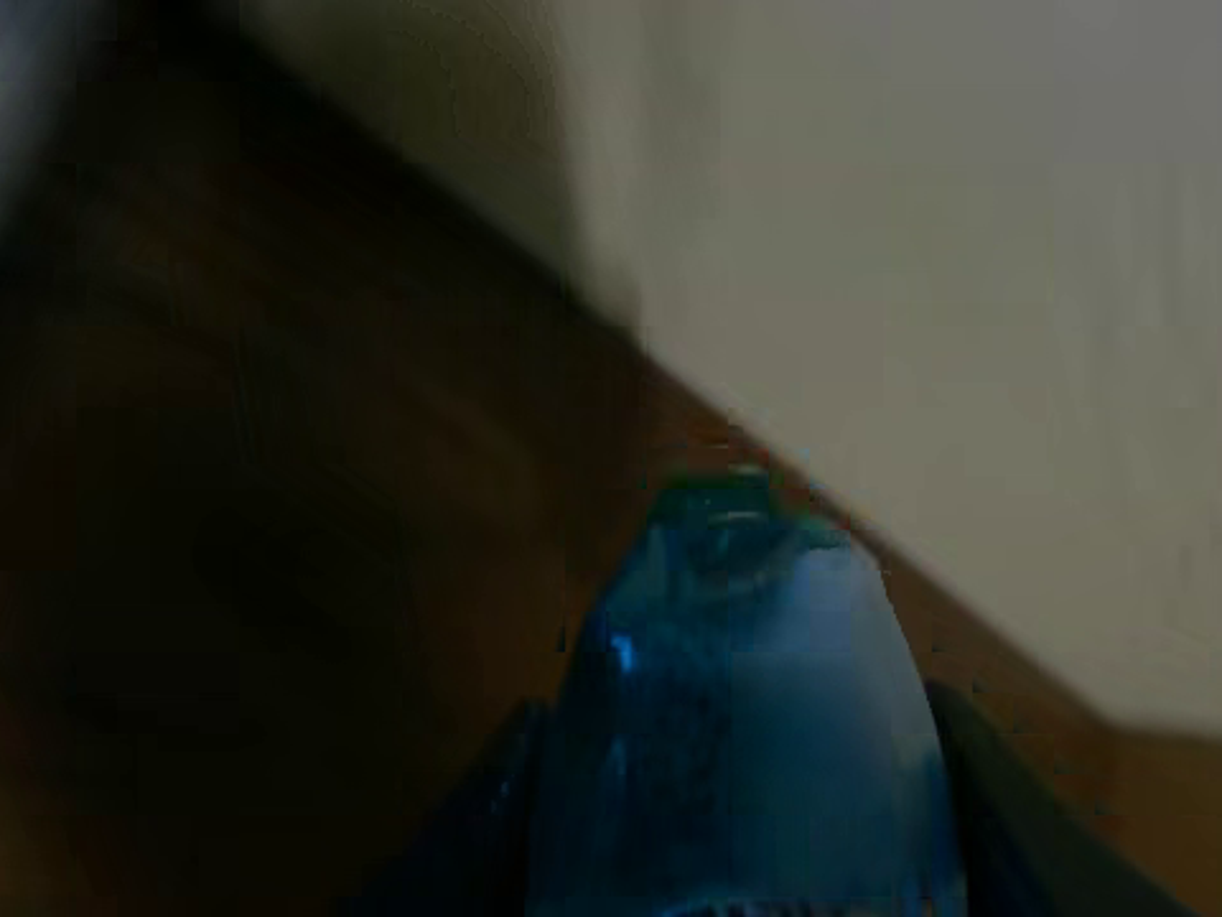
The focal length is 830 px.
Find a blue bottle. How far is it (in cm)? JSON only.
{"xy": [747, 785], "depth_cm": 6.9}
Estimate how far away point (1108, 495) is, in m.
0.293
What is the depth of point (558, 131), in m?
0.191
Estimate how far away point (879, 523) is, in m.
0.362
